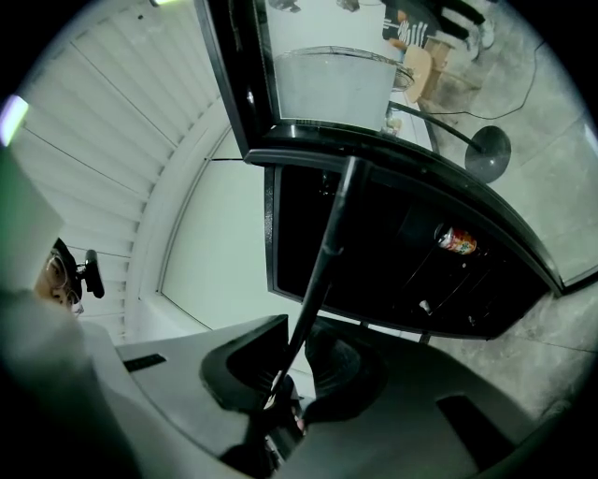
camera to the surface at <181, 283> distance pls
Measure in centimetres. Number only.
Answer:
115.0
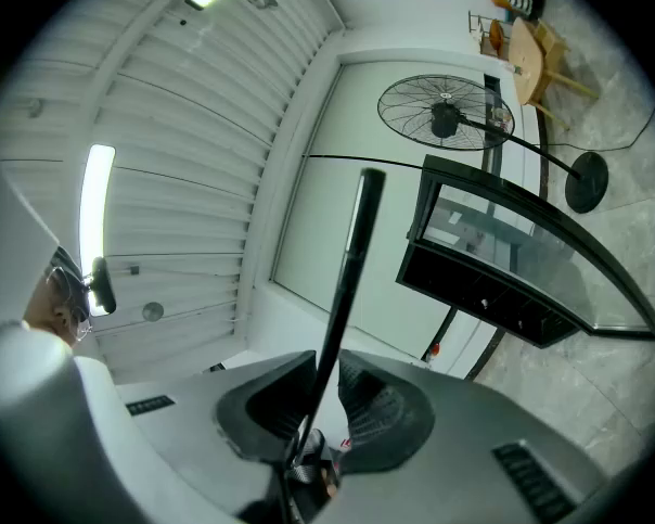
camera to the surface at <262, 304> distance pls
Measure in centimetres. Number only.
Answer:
200.2
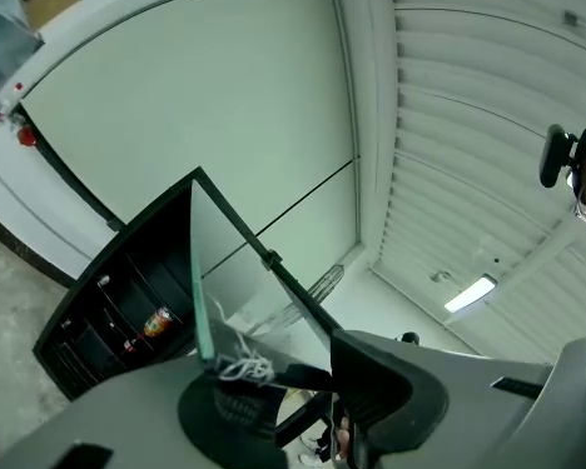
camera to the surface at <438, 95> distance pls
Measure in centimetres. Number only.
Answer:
109.0
